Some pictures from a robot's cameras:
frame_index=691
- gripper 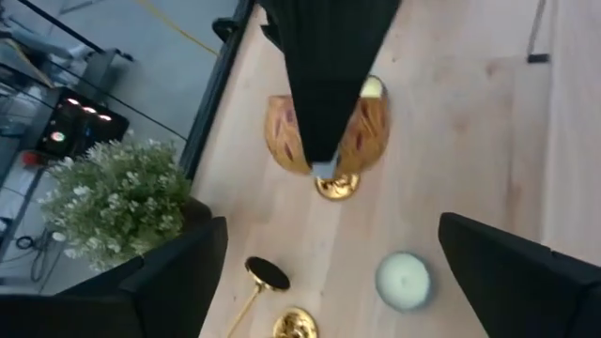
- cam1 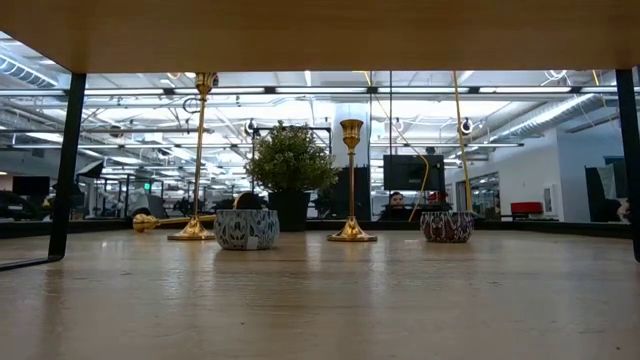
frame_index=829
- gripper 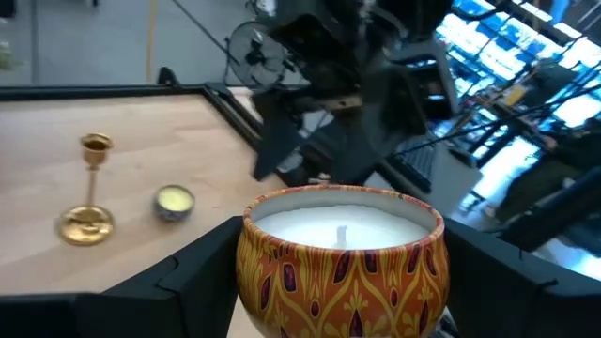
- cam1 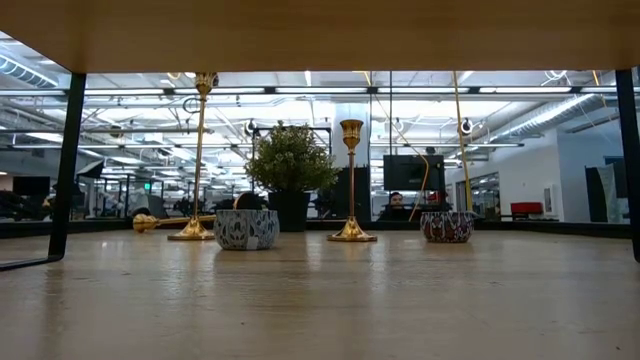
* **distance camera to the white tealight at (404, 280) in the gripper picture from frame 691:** 32cm
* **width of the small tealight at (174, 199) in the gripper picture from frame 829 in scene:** 6cm
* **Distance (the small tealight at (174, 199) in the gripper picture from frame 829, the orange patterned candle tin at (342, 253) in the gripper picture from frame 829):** 49cm
